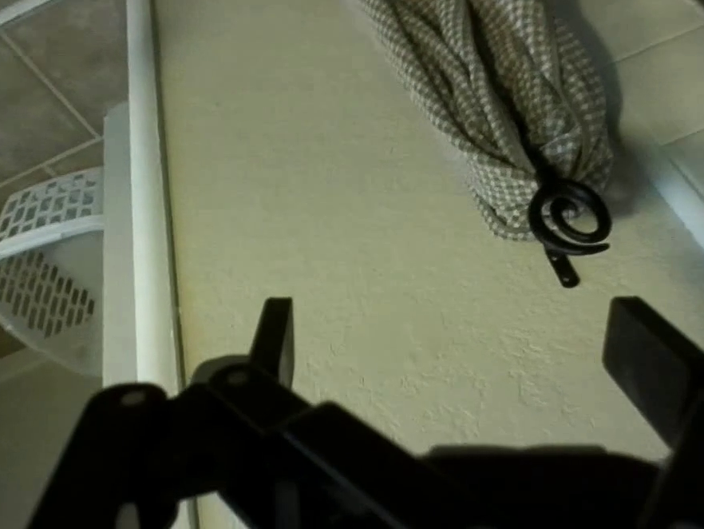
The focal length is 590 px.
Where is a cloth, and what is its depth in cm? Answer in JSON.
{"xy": [467, 73], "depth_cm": 49.5}
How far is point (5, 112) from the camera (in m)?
1.212
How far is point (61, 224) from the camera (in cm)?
120.2
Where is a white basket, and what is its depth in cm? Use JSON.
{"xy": [45, 228], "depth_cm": 120.4}
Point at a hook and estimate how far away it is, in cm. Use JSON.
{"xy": [573, 221], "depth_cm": 45.7}
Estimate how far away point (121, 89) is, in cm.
123.0
